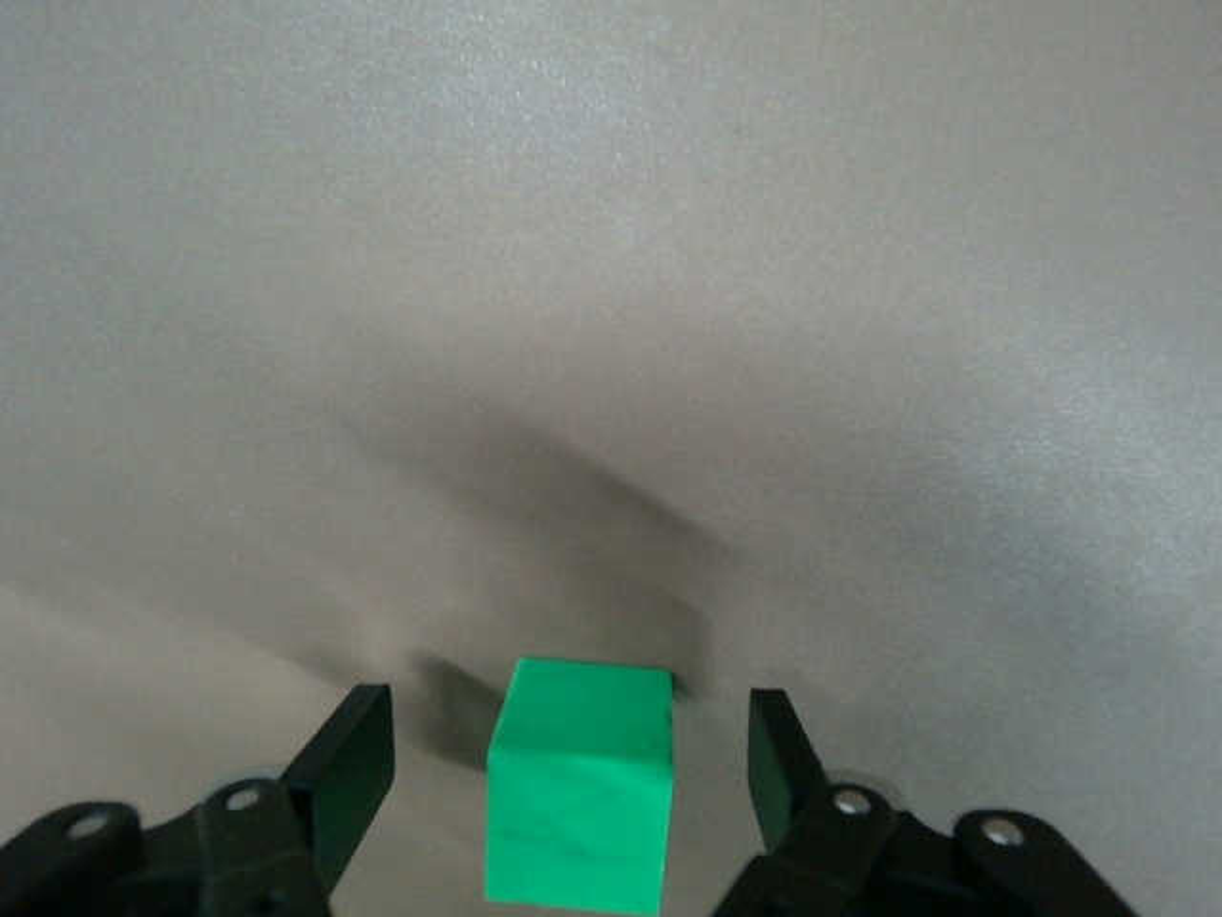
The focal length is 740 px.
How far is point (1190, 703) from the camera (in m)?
0.15
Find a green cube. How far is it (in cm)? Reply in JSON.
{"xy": [579, 755], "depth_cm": 12.7}
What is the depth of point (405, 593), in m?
0.16
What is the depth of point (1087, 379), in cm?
13.7
